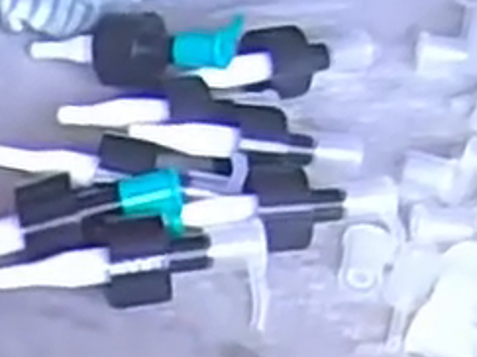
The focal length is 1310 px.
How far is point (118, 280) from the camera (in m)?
0.431
